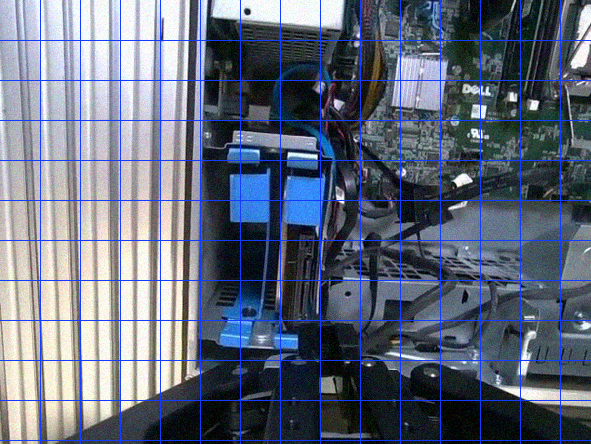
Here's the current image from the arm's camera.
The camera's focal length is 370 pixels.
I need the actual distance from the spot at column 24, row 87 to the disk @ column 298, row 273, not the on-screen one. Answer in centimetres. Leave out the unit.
31.3
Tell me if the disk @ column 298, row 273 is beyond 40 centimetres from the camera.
No
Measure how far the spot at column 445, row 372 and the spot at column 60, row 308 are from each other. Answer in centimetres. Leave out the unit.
38.9
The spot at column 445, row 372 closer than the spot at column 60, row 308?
Yes
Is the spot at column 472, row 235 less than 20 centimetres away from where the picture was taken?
No
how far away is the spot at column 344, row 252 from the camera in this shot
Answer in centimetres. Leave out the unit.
33.7
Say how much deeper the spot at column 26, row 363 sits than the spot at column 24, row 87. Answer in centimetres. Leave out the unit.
4.9
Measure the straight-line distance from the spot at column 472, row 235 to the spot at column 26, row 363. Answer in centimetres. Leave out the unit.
47.5
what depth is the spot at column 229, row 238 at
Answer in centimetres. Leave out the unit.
30.8
